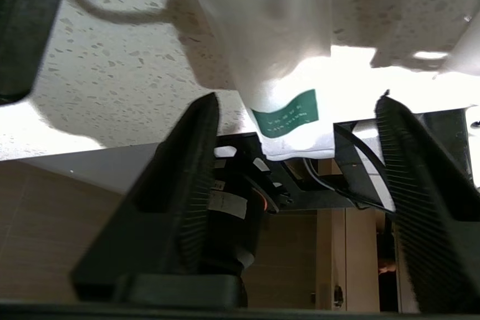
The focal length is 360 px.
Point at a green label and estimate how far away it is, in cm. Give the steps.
Position in the image: (279, 122)
Endpoints: (257, 125), (316, 105)
Size in the image = √((316 - 257)² + (125 - 105)²) = 62 px
Physical size ≈ 2.7 cm
Depth = focal length × physical size / size in the image = 360 × 2.7 / 62 = 15.7 cm
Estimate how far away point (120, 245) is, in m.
0.076
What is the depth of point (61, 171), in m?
1.294
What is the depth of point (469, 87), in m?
0.139
